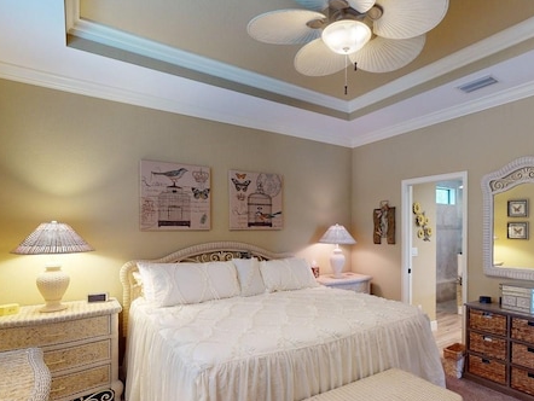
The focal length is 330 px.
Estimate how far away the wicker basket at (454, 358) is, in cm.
324.8
